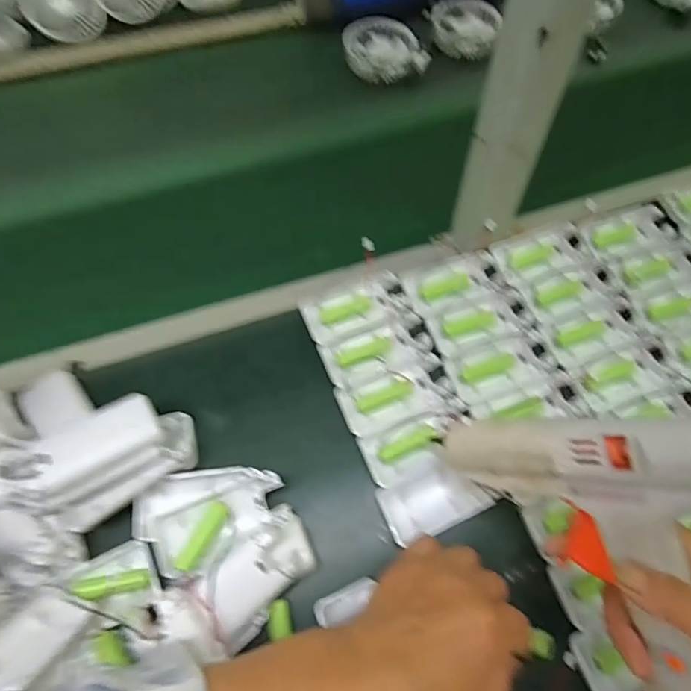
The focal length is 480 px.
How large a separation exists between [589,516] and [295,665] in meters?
0.19

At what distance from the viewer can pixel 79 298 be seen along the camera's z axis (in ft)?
1.88

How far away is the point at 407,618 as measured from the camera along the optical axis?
0.842ft

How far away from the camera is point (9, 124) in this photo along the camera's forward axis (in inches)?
24.59

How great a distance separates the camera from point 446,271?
457 mm

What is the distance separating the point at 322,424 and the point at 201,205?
1.245 ft

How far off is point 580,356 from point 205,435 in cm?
33.9

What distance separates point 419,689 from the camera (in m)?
0.24

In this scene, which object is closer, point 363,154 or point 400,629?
point 400,629

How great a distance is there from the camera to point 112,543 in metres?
0.38

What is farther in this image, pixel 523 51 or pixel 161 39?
pixel 161 39

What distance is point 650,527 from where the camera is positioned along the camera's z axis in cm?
26.7

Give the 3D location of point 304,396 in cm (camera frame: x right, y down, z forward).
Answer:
(-3.5, 4.4, 42.0)

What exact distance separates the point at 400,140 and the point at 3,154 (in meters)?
0.51

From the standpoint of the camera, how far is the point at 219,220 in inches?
25.60

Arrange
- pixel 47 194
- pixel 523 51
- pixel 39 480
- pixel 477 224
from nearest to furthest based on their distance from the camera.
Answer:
pixel 523 51, pixel 39 480, pixel 477 224, pixel 47 194

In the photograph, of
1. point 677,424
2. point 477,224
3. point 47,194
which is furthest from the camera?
point 47,194

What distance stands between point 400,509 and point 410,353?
0.435 feet

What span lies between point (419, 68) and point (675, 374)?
1.477ft

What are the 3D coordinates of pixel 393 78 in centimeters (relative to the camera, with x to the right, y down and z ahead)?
(6.1, -33.2, 58.3)

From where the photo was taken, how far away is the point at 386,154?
24.81 inches

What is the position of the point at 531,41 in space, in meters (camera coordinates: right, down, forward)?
(0.111, -0.181, 0.273)

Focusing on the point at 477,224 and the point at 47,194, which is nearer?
the point at 477,224
